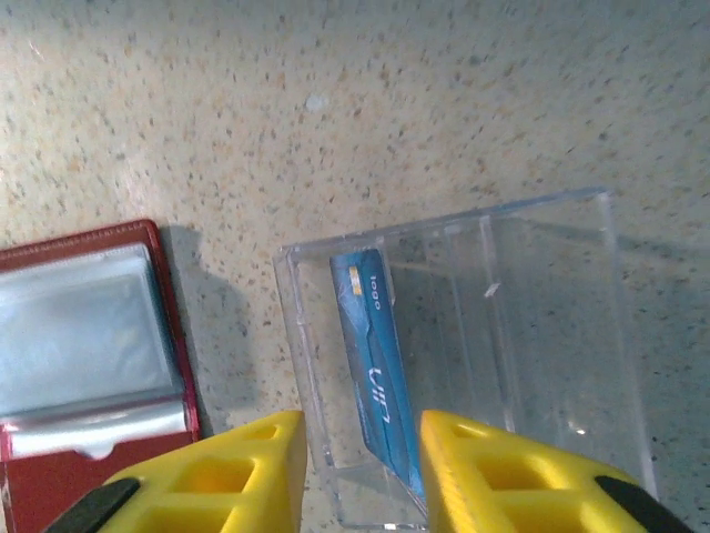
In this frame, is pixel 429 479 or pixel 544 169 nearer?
pixel 429 479

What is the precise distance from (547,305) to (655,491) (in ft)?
0.306

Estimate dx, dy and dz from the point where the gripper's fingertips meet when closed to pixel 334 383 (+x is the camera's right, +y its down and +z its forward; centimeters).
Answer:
(-1.2, 1.7, 10.6)

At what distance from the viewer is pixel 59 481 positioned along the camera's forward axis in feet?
0.678

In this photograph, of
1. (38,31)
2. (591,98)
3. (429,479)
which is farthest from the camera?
(38,31)

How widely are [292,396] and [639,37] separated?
0.214m

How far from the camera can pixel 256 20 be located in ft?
0.632

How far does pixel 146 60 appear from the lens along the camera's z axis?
0.198 m

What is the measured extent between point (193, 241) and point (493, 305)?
0.139m

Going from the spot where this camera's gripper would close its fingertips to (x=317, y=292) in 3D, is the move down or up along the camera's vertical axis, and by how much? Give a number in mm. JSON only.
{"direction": "up", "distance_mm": 25}

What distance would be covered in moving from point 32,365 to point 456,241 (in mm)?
202

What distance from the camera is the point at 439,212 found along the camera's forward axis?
0.622 feet

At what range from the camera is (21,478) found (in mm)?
208

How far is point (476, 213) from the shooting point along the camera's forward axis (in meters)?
0.188

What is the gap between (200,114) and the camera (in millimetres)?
197

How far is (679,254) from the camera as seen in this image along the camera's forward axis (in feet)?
0.593

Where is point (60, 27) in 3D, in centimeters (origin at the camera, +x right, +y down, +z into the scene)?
(-13.9, -11.4, 20.1)

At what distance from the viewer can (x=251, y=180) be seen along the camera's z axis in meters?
0.197

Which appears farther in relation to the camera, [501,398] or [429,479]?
[501,398]

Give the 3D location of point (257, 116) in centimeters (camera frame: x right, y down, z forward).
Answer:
(-4.4, -7.0, 19.5)

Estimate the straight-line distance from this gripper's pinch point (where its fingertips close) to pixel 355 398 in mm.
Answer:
104

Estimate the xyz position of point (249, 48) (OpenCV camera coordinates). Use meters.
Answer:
(-0.048, -0.100, 0.194)

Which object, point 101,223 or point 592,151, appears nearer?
point 592,151

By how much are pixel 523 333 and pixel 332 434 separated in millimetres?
97

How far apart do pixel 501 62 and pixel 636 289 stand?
0.112 metres

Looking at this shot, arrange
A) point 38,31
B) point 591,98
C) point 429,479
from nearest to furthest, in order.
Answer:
point 429,479 < point 591,98 < point 38,31

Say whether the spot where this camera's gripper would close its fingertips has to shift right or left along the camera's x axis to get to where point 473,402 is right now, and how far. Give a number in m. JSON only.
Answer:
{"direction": "right", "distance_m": 0.050}
